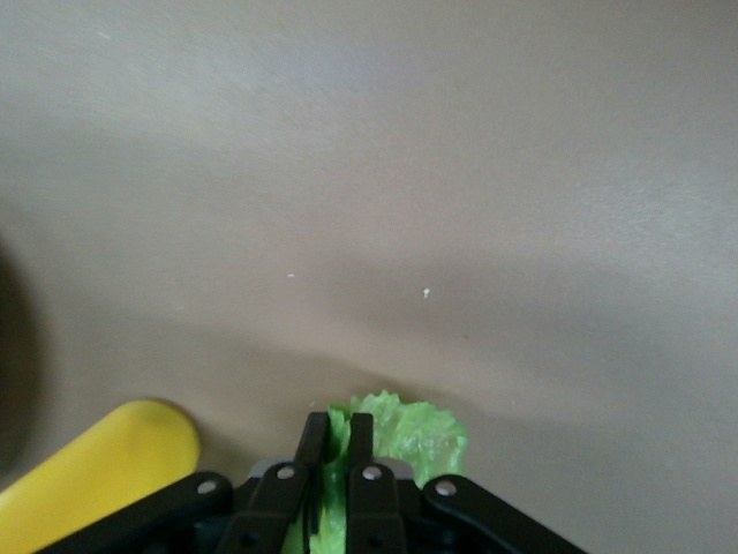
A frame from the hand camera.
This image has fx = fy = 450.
How far away does the lettuce leaf @ (398, 433) sit from the point where this was shot? Around 0.160 m.
Guess how far the spot at pixel (291, 328) is from the lens. About 0.192 m from the camera.
I'd like the distance from the camera to the spot at pixel (232, 428). Roughly 0.202 m from the viewpoint.
Tell me the distance between the camera and the spot at pixel (637, 383). It's about 0.190 m away.
What is the depth value of the spot at pixel (234, 173)? It's roughly 0.182 m from the lens.
How far do you reckon the lettuce leaf @ (398, 433) is from the spot at pixel (53, 144)? 0.181 m
What's the range from the camera to the spot at pixel (53, 144)? It's 0.183 m away.
